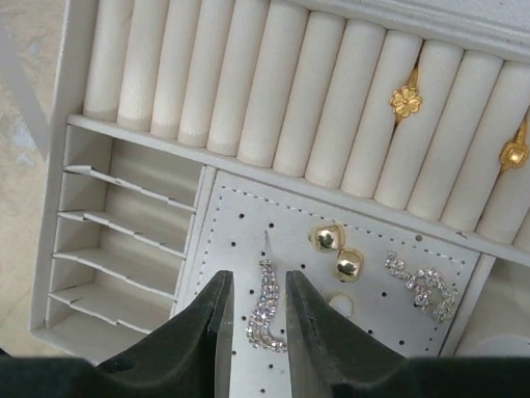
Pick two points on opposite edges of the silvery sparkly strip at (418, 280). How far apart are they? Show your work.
True size ~ 3.2 cm
Edge pixels: (390, 252), (453, 315)
Size in the image = sqrt((453 - 390)**2 + (315 - 252)**2) = 89 px
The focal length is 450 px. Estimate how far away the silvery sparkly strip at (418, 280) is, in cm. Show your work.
Distance from the camera = focal length * true size / size in the image = 450 * 3.2 / 89 = 16.2 cm
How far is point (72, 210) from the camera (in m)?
0.20
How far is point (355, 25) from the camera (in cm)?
15.5
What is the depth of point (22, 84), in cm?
15.3
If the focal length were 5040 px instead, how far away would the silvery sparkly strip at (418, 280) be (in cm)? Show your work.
Distance from the camera = focal length * true size / size in the image = 5040 * 3.2 / 89 = 181.2 cm
